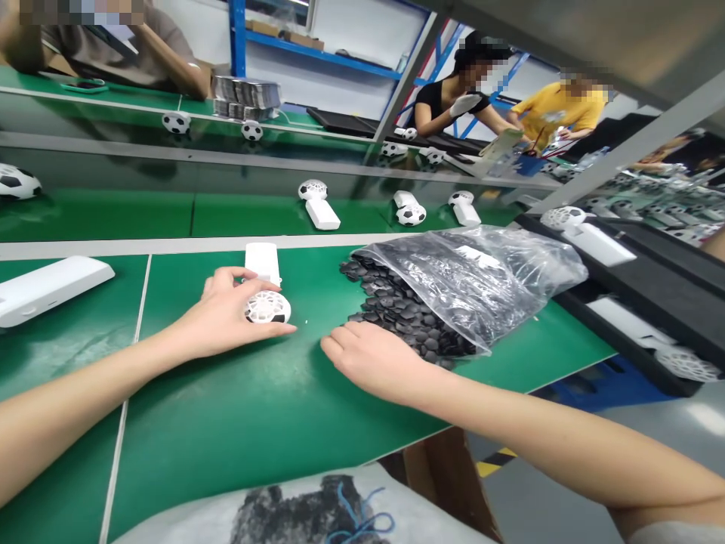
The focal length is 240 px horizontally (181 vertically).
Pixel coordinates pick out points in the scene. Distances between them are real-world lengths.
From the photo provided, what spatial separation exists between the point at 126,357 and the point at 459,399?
26.6cm

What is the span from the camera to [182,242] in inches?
12.70

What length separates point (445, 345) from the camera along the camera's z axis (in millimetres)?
336

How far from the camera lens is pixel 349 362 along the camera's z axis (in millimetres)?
218

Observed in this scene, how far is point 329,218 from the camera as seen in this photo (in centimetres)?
45.1

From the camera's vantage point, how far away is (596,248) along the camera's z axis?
50.8 centimetres

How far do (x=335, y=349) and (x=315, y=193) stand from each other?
420 mm

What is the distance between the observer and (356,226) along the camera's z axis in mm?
1408

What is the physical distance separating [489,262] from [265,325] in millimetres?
387

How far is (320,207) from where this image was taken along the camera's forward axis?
472mm

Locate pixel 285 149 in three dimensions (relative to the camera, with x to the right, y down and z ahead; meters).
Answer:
(-0.356, -0.761, 1.036)

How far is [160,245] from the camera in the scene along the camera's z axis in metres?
0.30

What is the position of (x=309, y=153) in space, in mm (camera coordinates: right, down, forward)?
(-257, -761, 1088)

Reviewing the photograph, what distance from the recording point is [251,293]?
0.756 feet

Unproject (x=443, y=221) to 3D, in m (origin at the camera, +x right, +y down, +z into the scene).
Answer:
(0.233, -0.198, 0.746)
